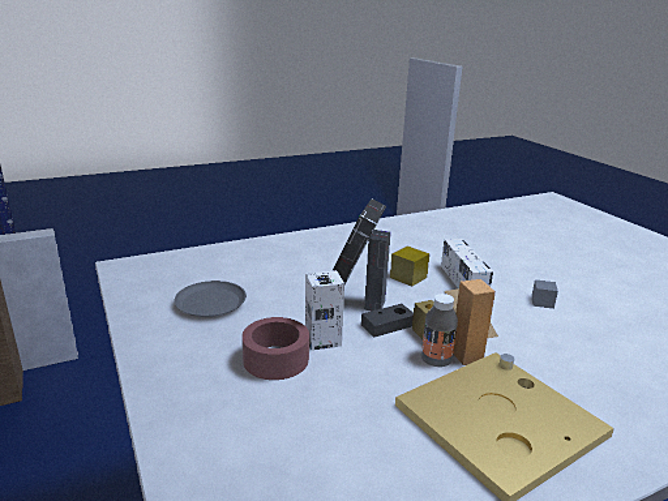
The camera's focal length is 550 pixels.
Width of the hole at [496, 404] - 5cm
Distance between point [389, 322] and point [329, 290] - 15cm
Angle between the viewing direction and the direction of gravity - 66°
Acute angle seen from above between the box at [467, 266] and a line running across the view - 80°
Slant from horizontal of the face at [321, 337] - 90°
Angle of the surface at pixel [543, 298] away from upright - 0°
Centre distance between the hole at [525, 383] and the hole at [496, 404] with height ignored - 8cm
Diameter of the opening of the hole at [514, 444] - 5cm
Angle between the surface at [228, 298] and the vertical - 89°
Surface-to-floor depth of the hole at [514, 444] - 1cm
